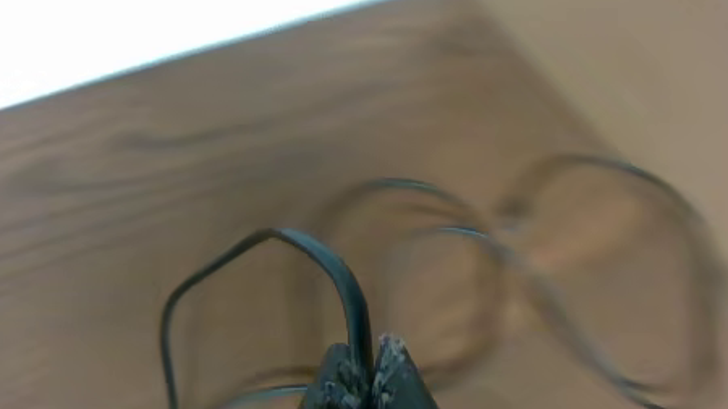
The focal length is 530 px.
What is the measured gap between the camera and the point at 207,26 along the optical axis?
1.545ft

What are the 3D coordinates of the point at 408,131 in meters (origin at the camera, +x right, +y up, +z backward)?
(0.040, 0.066, -0.479)

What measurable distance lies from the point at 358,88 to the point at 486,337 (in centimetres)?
25.3

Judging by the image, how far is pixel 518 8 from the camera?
0.542 metres

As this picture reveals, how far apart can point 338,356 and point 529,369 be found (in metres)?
0.327

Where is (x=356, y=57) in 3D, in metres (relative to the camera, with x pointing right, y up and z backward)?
(-0.007, 0.145, -0.518)

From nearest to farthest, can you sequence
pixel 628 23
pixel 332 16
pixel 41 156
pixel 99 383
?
pixel 99 383, pixel 41 156, pixel 628 23, pixel 332 16

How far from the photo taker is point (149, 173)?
1.356 feet

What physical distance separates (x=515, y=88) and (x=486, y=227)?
0.565 ft

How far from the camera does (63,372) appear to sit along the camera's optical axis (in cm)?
32.9

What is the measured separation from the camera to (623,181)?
0.487 m

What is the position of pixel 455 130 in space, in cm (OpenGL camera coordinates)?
(8.4, 6.9, -48.9)

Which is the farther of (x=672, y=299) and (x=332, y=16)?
(x=332, y=16)

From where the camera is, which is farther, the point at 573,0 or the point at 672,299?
the point at 573,0

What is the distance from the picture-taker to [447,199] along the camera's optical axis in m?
0.446

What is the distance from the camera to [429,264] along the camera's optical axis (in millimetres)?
412

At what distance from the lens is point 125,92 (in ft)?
1.476

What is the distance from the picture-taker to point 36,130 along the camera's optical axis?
0.416 meters

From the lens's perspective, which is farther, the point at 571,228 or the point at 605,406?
the point at 571,228

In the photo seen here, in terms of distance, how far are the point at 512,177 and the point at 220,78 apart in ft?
0.910

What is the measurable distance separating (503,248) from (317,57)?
252 millimetres

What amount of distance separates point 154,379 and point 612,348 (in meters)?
0.329

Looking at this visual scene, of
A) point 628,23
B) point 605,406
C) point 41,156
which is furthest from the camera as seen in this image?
point 628,23
